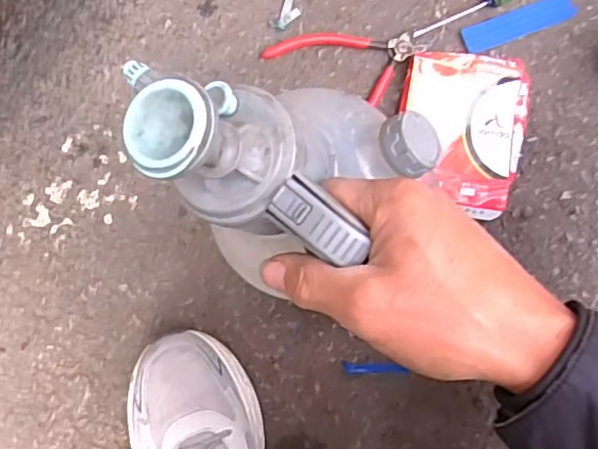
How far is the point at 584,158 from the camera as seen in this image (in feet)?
1.864

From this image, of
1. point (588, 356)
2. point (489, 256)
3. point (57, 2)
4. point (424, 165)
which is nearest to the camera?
point (588, 356)

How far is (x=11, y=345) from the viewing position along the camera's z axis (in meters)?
0.562

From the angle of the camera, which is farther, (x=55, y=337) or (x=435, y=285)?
(x=55, y=337)

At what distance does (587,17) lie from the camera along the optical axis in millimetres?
560

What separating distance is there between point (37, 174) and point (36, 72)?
96 mm

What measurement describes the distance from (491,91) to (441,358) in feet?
1.210

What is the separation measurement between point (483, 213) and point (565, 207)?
0.291 ft

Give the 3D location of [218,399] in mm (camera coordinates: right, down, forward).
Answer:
(-67, 146, 503)

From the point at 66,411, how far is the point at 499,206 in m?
0.448

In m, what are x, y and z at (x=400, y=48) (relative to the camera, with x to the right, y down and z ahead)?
(0.096, -0.167, 0.550)

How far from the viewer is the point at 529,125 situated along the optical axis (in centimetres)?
56.4

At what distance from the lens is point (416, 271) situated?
0.252 metres

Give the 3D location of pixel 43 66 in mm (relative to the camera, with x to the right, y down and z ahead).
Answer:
(-240, -149, 555)

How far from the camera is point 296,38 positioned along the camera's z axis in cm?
55.5

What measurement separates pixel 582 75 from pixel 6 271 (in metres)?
0.583

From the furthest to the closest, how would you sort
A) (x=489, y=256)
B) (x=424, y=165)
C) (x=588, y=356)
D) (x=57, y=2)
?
1. (x=57, y=2)
2. (x=424, y=165)
3. (x=489, y=256)
4. (x=588, y=356)

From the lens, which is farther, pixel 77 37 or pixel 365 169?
pixel 77 37

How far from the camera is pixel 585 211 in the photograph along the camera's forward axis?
57.1 centimetres

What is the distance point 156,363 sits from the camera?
1.683 feet

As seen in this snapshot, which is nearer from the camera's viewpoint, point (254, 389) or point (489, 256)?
point (489, 256)

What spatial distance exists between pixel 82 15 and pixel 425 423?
0.506 m

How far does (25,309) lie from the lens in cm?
56.1
